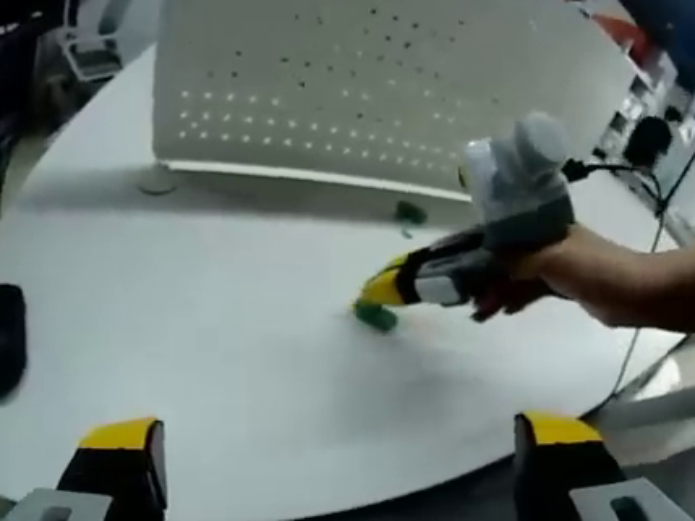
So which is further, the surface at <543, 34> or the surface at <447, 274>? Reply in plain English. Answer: Probably the surface at <543, 34>.
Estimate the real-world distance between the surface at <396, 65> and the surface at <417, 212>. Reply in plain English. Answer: Just about 18.9cm.
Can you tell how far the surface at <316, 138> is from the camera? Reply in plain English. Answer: The surface at <316, 138> sits about 40.5cm away.
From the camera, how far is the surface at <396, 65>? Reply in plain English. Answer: I'd say 35.1cm.
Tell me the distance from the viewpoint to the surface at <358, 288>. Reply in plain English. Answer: Depth: 33.9cm.
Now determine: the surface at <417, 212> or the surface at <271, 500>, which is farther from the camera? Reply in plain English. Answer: The surface at <417, 212> sits farther back.
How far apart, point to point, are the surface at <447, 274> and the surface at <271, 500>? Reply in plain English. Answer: About 19.5cm apart.
